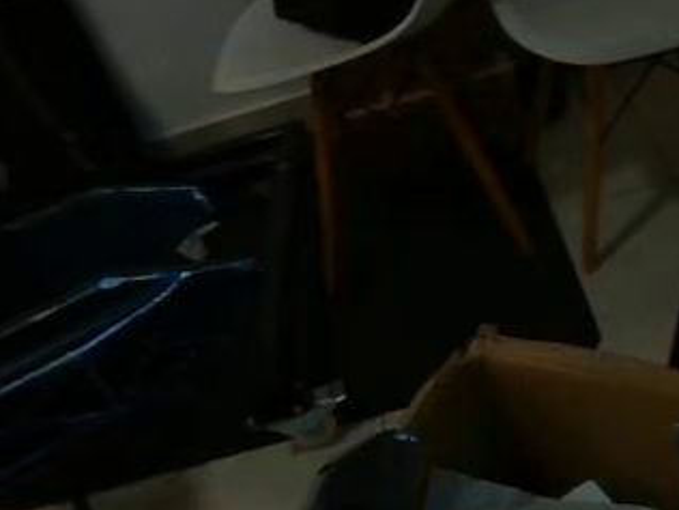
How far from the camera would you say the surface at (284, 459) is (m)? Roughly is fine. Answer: 1.18 m
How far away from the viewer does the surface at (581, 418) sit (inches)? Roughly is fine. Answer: 16 in
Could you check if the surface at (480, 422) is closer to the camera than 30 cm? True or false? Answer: false
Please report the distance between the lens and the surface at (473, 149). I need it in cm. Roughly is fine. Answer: 120 cm
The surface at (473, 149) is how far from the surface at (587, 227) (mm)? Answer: 189 mm
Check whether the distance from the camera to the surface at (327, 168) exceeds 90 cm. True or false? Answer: true
